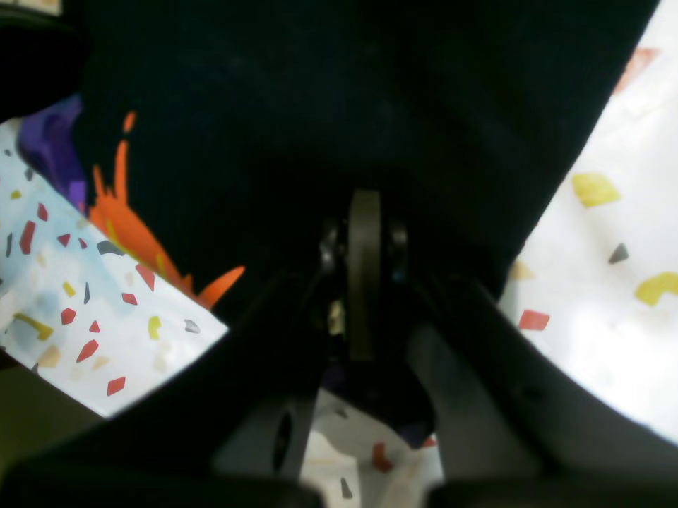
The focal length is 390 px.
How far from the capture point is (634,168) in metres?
0.100

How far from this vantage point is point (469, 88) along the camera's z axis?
0.346 ft

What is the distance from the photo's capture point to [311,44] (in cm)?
12.2

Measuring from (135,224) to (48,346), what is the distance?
115mm

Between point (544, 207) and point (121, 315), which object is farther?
point (121, 315)

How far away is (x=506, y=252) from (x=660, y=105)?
2.18 inches

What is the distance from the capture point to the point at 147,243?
0.160m

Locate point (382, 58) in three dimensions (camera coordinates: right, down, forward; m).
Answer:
(0.013, -0.058, 0.114)

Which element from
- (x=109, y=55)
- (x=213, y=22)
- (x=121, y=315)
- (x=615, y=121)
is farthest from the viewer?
(x=121, y=315)

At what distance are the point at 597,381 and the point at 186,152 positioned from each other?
160mm

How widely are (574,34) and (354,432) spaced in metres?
0.153

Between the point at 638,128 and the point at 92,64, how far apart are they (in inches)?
8.23

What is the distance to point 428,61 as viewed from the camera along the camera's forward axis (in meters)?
0.108

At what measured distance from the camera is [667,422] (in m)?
0.105

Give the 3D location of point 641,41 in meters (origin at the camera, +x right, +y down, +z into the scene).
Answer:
(0.080, -0.056, 0.095)

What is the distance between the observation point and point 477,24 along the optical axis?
0.103m

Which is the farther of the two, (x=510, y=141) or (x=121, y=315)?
(x=121, y=315)

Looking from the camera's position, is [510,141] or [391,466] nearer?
[510,141]

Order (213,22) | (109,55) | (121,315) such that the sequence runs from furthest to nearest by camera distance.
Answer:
(121,315), (109,55), (213,22)

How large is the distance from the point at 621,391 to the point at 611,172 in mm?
66

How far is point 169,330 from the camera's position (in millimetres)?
190

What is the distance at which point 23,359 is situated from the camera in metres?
0.227

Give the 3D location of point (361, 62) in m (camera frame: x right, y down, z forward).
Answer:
(0.007, -0.058, 0.116)
